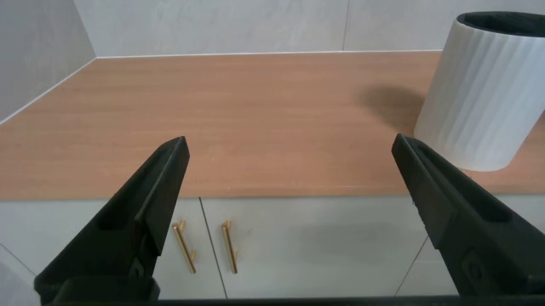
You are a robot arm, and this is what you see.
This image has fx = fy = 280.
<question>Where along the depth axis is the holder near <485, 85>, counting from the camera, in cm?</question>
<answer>It's 32.6 cm away.</answer>
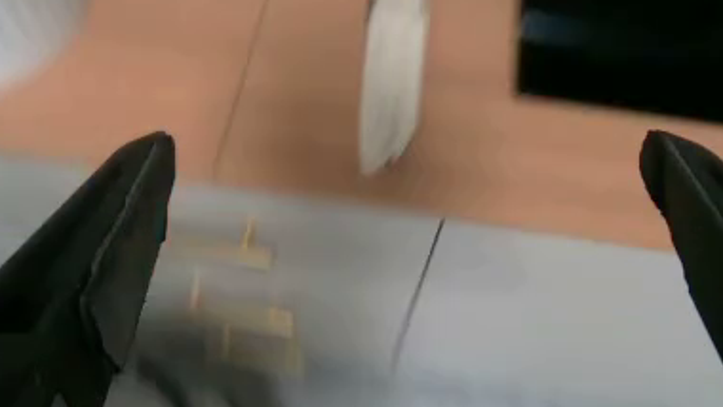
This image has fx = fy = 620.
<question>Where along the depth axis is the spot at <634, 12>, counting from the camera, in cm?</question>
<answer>It's 43.3 cm away.</answer>
